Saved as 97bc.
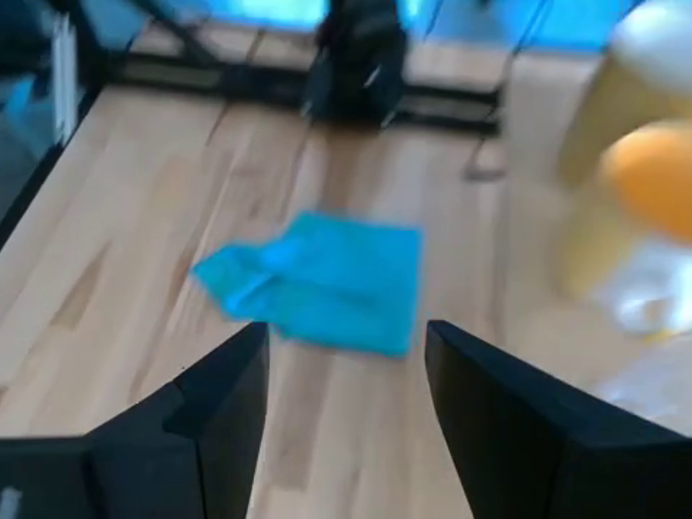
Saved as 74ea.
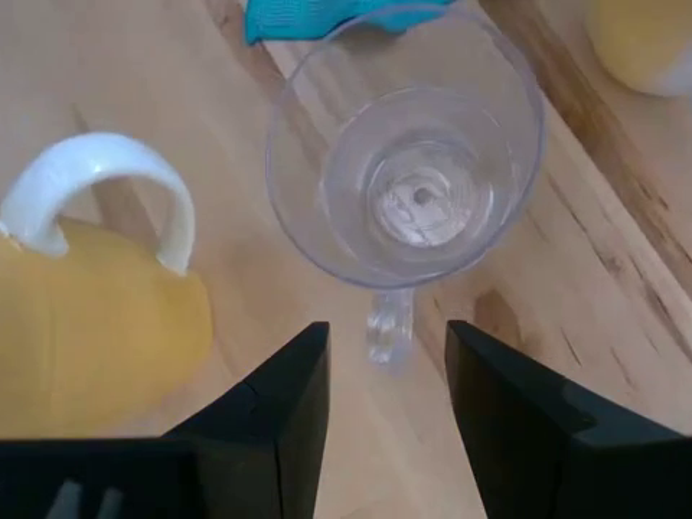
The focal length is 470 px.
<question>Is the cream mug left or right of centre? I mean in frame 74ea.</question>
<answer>left</answer>
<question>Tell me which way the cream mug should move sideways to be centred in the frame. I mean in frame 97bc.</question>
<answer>left</answer>
